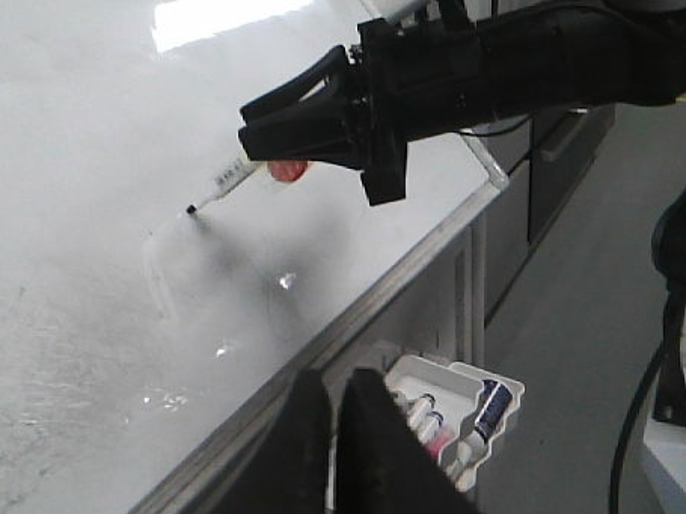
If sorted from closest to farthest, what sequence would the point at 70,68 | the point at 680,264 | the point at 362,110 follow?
1. the point at 362,110
2. the point at 70,68
3. the point at 680,264

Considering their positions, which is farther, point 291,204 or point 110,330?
point 291,204

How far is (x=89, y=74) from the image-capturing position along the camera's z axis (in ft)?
1.54

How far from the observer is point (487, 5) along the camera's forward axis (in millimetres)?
712

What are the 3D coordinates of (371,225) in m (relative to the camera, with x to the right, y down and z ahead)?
(0.023, -0.026, 0.597)

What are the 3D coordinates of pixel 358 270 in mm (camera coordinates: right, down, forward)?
(11, 10, 563)

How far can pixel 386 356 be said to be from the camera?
2.314ft

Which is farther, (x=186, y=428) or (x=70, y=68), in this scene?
(x=70, y=68)

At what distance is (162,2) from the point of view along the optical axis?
0.54 m

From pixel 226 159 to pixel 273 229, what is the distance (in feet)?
0.20

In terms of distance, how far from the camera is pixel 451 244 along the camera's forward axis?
0.66 meters

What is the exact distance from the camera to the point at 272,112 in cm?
42.1

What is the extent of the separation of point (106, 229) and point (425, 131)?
19.3 centimetres

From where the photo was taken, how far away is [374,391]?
0.10 meters

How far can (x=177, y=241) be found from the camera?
0.46 meters

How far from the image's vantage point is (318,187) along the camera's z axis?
0.57m

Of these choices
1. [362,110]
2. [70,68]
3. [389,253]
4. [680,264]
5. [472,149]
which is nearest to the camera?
[362,110]

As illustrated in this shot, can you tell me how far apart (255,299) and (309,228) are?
0.280 feet

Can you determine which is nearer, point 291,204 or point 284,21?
point 291,204

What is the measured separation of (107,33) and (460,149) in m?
0.37

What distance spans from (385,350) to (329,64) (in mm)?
350

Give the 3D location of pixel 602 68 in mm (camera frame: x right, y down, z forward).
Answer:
(130, -95, 372)

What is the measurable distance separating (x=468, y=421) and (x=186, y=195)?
352mm
